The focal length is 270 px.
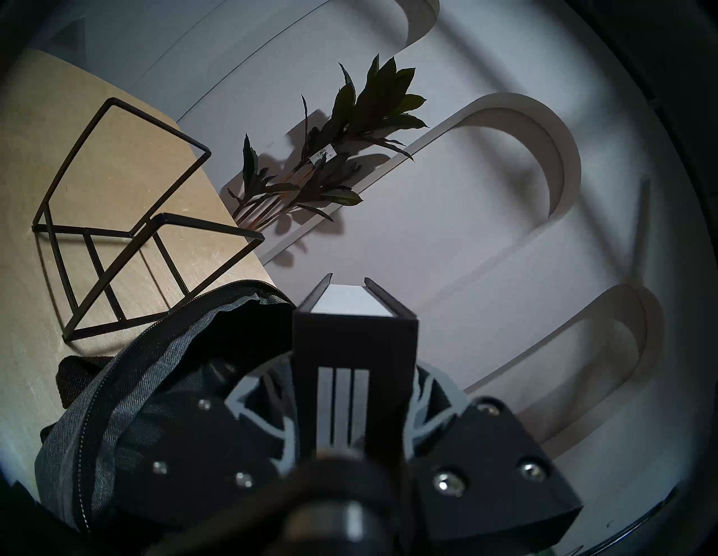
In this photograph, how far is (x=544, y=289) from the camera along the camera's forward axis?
1381 millimetres

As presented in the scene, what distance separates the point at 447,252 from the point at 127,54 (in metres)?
2.56

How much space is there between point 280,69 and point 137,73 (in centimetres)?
111.9

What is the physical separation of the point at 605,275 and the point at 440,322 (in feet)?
3.24

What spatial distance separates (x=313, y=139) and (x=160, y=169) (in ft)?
3.58

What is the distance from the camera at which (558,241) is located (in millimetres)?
1352

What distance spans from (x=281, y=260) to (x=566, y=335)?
1.89 m

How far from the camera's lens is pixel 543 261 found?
1373 mm

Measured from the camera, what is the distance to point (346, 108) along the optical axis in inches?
48.26

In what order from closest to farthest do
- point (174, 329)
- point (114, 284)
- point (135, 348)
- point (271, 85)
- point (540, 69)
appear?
point (135, 348)
point (174, 329)
point (114, 284)
point (540, 69)
point (271, 85)

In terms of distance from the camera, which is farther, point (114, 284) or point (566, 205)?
point (566, 205)

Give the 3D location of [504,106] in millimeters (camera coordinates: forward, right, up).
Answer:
(1474, 910, 1021)

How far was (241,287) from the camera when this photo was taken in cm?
21.2

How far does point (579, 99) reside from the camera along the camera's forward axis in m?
1.26

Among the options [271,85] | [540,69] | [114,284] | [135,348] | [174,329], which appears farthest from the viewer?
[271,85]

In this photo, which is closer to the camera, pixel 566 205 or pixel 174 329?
pixel 174 329

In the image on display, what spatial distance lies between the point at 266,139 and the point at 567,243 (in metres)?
1.91

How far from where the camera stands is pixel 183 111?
176.8cm

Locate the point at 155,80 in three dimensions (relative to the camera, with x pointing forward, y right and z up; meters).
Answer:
(1.612, -1.425, 1.416)

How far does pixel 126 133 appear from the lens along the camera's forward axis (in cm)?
37.0

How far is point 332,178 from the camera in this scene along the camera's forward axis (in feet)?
4.69

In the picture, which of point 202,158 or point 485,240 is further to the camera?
point 485,240

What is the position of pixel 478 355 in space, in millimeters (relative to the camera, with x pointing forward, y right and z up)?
(1458, 694, -441)
